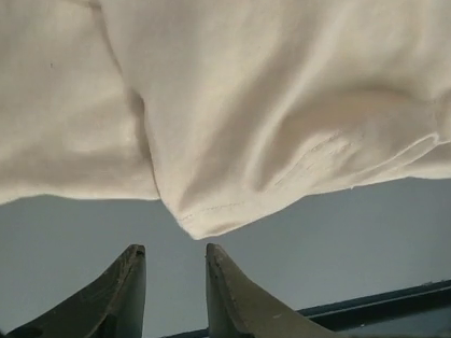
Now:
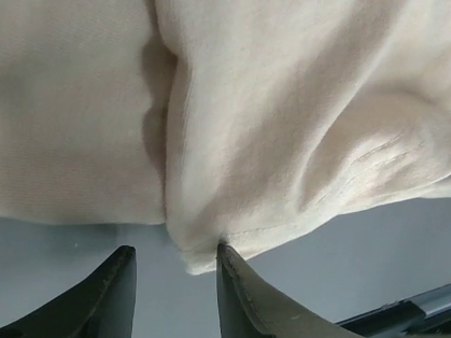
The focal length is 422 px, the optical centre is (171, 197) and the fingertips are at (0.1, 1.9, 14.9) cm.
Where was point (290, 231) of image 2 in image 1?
[259, 207]
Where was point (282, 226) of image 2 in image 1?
[249, 203]
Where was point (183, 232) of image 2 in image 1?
[175, 205]
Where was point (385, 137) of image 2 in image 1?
[330, 131]
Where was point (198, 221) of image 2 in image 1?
[184, 197]
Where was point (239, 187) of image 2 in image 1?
[209, 173]
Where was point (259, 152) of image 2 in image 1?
[221, 147]
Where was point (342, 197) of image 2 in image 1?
[304, 180]
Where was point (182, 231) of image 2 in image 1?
[174, 205]
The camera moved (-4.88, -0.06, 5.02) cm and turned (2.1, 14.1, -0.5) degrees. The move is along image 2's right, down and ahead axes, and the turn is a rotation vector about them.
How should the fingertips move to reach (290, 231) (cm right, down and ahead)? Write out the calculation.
Match in image 1: (259, 207)
Lens distortion: small
With the camera's turn undone = (259, 207) rotated by (-2.1, -14.1, 0.5) degrees = (154, 223)
Disparity in x = 154 - 290 = -136 px
Pixels from centre = 154 - 171 = -17 px
Depth = (focal length × move right - pixels from centre × move ahead) / disparity = (422 × (-4.88) - (-17) × 5.02) / (-136) = (-2059.36 - (-85.34)) / (-136) = -1974.02 / (-136) = 14.5 cm
Right of the camera = (x - centre x) × depth / focal length = (290 - 171) × 14.5 / 422 = 4.1 cm
Down from the camera = (y - centre y) × depth / focal length = (231 - 197) × 14.5 / 422 = 1.2 cm
From the fingertips = (right, down, depth) - fingertips = (4.1, 1.2, 14.5) - (0.1, 1.9, 14.9) = (4.0, -0.7, -0.4) cm
Would closing now pinch that exact spot? maybe
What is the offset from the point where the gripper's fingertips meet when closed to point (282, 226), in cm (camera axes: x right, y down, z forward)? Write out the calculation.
Match in image 1: (249, 203)
Lens distortion: small
With the camera's turn undone = (249, 203) rotated by (-2.1, -14.1, 0.5) degrees = (144, 219)
Disparity in x = 144 - 282 = -138 px
Pixels from centre = 144 - 171 = -27 px
Depth = (focal length × move right - pixels from centre × move ahead) / disparity = (422 × (-4.88) - (-27) × 5.02) / (-138) = (-2059.36 - (-135.54)) / (-138) = -1923.82 / (-138) = 13.9 cm
Right of the camera = (x - centre x) × depth / focal length = (282 - 171) × 13.9 / 422 = 3.7 cm
Down from the camera = (y - centre y) × depth / focal length = (226 - 197) × 13.9 / 422 = 1.0 cm
From the fingertips = (right, down, depth) - fingertips = (3.7, 1.0, 13.9) - (0.1, 1.9, 14.9) = (3.6, -0.9, -1.0) cm
Would closing now pinch that exact spot? maybe
